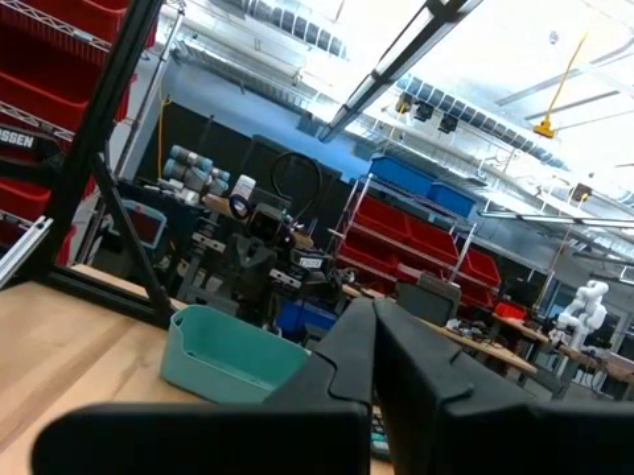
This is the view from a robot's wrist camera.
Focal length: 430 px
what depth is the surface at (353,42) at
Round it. 3.09 meters
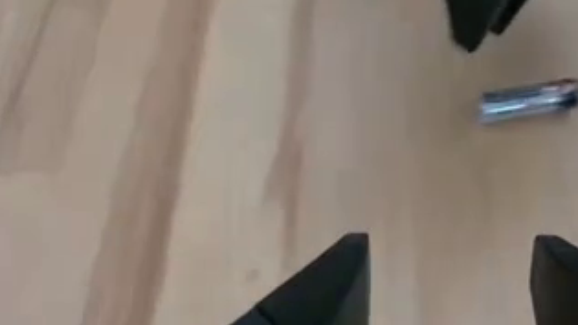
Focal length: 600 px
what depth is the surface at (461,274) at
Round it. 0.23 meters
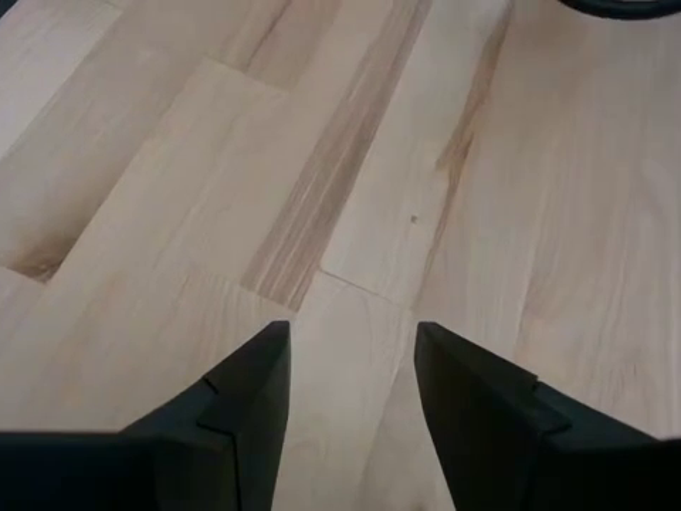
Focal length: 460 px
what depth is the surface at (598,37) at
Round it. 0.30 meters
